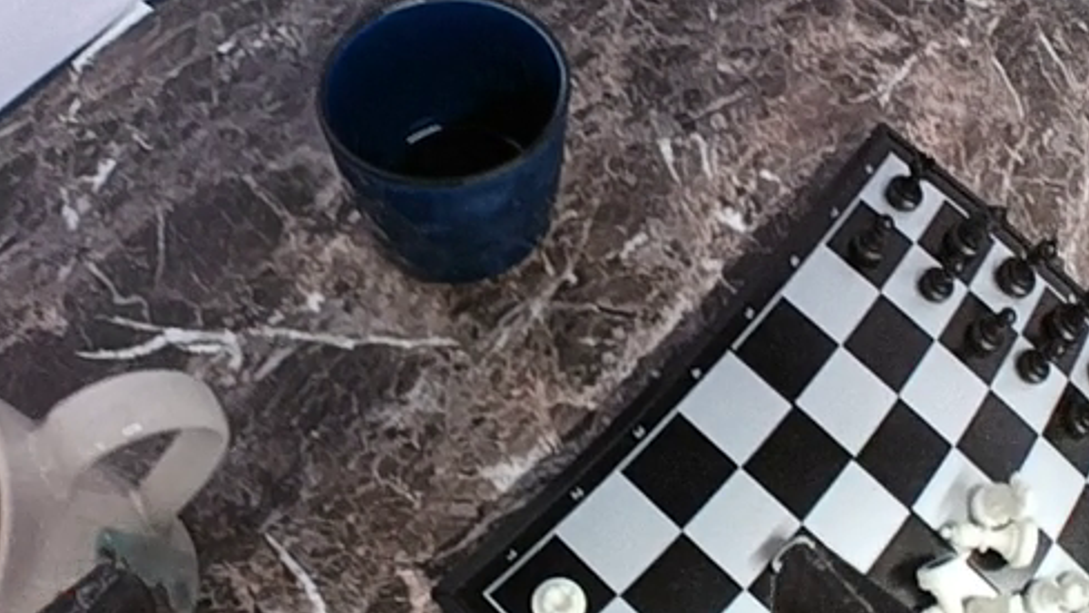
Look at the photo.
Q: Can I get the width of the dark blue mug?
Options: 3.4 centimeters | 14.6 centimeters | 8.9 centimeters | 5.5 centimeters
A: 8.9 centimeters
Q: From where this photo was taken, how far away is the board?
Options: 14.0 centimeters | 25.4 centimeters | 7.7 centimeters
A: 25.4 centimeters
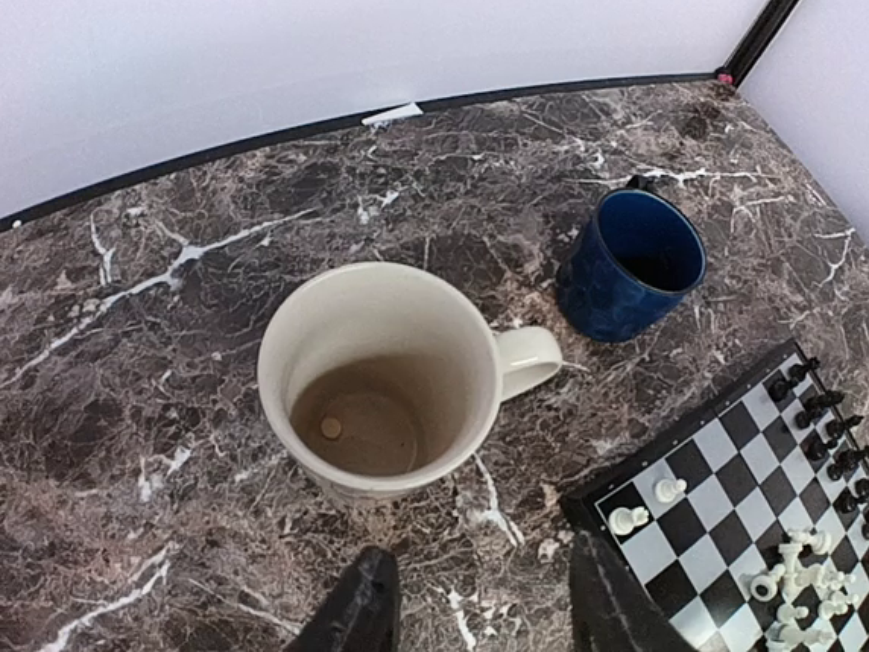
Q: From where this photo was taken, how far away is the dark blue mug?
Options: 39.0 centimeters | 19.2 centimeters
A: 39.0 centimeters
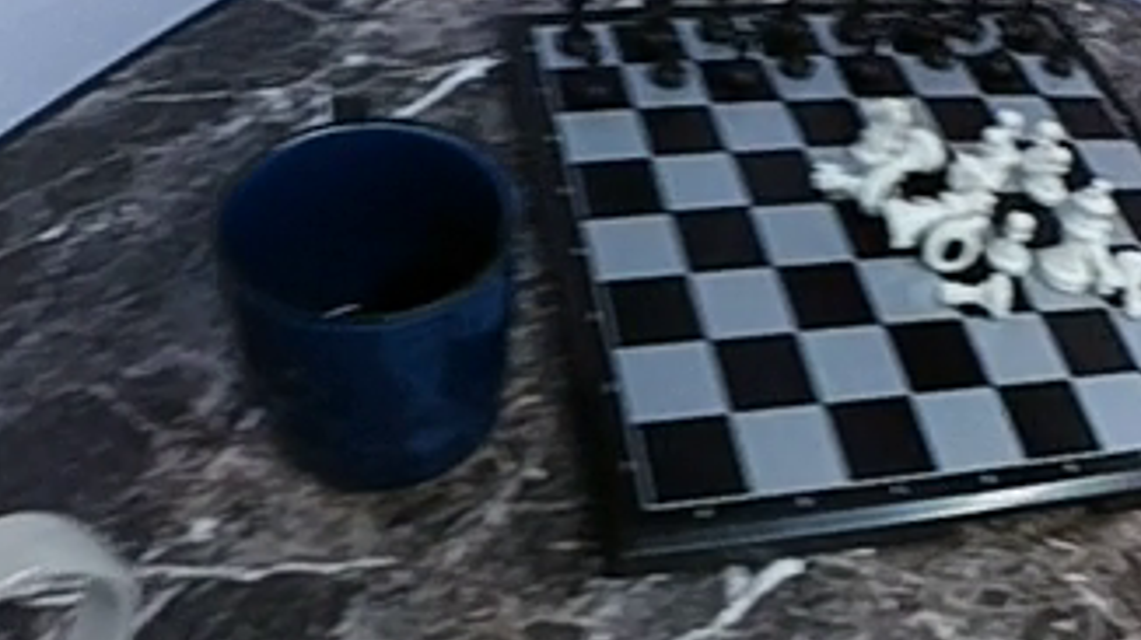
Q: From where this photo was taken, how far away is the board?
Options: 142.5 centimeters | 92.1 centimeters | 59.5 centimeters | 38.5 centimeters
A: 38.5 centimeters
